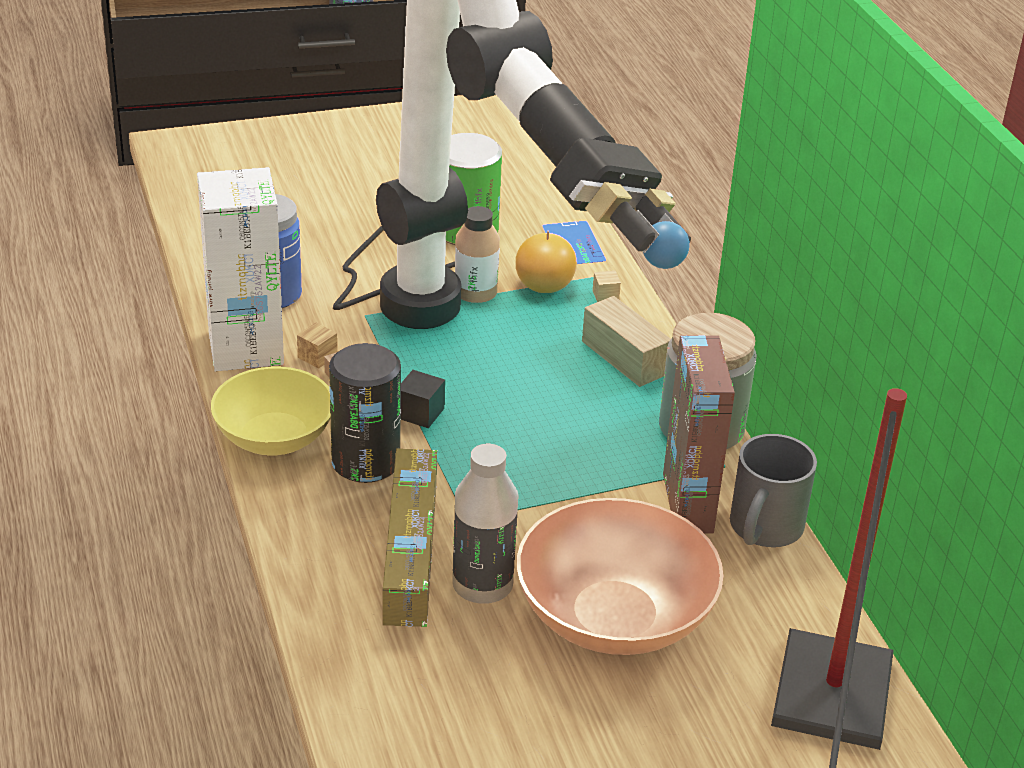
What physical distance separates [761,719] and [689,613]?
11.8 cm

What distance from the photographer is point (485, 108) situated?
7.554 ft

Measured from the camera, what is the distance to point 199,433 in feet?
9.295

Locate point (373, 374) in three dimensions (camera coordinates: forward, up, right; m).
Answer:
(1.644, 0.009, -0.126)

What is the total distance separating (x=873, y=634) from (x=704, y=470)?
206 millimetres

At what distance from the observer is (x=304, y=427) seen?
1766 mm

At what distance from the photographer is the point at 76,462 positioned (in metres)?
2.765

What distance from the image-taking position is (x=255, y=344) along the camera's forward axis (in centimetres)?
182.8

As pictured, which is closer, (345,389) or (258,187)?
(345,389)

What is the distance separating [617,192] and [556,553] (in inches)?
13.18

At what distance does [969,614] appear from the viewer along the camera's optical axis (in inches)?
82.32

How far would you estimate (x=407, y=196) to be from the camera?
1822 millimetres

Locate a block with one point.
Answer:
(422,398)

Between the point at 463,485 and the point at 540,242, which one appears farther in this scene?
the point at 540,242

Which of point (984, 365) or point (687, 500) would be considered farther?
point (984, 365)

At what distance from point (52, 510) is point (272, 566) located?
1.161 m

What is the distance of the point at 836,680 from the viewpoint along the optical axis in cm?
150.0

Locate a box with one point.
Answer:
[241,268]

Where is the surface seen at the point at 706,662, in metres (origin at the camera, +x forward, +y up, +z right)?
(1.542, -0.239, 0.167)
